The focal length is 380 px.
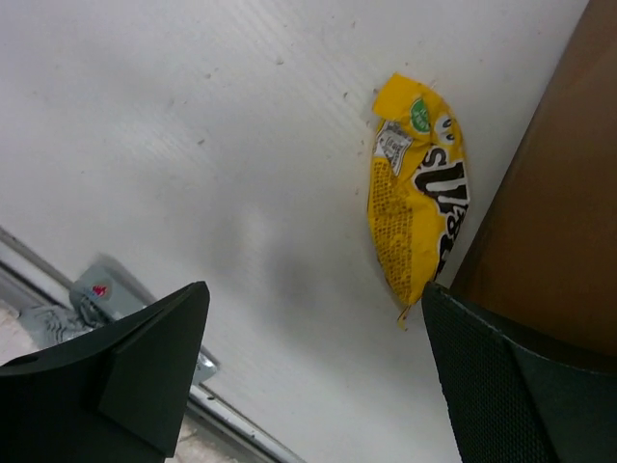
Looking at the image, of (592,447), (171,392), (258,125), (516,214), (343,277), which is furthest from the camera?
(343,277)

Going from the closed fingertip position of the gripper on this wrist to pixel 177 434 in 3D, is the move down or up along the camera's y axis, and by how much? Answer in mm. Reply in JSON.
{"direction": "down", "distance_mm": 44}

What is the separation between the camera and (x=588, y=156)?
5.35 inches

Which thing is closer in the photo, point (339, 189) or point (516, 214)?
point (516, 214)

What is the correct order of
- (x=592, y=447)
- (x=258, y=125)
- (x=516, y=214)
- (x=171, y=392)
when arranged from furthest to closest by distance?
(x=258, y=125)
(x=516, y=214)
(x=171, y=392)
(x=592, y=447)

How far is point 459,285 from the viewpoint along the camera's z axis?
204 mm

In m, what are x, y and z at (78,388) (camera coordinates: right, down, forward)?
(-0.044, 0.028, 0.070)

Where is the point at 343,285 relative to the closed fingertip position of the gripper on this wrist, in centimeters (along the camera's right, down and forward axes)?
(1.7, 0.9, 6.4)

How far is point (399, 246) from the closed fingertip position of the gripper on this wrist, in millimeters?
48

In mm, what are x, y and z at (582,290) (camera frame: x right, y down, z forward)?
(81, 16, 115)

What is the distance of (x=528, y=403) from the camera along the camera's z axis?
0.07 metres

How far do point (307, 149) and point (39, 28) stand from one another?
13.8 cm

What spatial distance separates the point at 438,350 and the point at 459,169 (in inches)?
3.44

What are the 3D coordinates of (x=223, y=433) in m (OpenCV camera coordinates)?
(-0.058, 0.121, 0.233)

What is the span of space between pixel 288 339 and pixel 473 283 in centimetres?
10.6

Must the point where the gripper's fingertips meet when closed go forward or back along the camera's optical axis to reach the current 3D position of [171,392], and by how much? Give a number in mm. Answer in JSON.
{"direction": "back", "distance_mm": 38}

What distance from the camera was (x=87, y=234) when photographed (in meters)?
0.20

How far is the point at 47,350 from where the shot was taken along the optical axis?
0.08 meters

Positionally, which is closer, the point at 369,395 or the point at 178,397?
the point at 178,397

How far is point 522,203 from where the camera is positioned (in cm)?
17.0

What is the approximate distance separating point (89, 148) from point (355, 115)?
0.14 m

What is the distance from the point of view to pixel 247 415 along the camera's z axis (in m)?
0.23

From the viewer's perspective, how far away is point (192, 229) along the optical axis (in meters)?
0.20

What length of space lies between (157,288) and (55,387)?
0.15 meters

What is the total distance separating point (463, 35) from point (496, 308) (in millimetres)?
132

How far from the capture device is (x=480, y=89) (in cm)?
19.2
